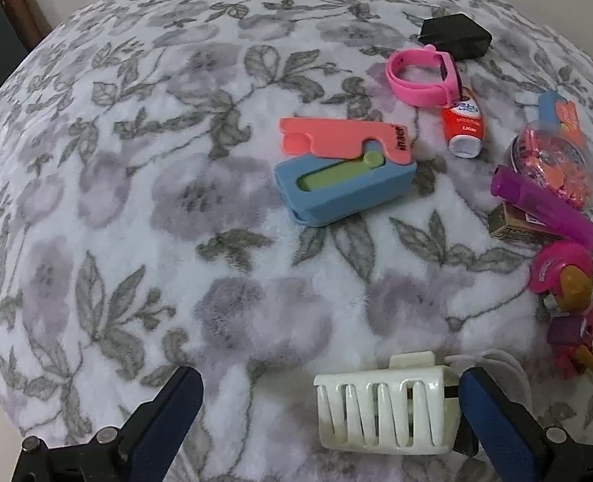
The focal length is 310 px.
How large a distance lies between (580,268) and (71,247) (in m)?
0.306

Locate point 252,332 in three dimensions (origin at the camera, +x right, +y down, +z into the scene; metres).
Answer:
(-0.022, 0.044, 0.145)

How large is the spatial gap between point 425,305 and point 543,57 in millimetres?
341

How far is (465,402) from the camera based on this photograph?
0.295 feet

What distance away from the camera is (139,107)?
0.686 ft

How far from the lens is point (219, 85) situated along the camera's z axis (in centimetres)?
20.9

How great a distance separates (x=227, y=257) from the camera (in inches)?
6.28

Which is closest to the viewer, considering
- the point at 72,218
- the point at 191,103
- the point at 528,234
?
the point at 528,234

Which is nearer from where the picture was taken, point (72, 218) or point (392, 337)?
point (392, 337)

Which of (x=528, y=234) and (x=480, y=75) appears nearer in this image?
(x=528, y=234)

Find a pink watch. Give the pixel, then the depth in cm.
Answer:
(423,76), 20.6 cm

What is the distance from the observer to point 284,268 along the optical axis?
0.156 meters

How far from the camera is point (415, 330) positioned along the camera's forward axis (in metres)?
0.141

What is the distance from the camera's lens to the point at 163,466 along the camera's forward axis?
0.070 metres

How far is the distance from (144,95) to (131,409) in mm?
227

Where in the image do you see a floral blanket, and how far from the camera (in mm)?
(138, 237), 167 mm

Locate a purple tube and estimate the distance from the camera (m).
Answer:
[544,204], 0.131 m

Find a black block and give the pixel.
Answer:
(456, 36)

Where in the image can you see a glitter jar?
(556, 162)

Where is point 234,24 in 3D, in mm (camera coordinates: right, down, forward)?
(-65, -213, 246)

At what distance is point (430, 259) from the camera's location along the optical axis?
0.154m

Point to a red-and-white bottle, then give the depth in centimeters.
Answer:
(463, 124), 16.4 centimeters

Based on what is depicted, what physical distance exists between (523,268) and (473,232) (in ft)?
0.132
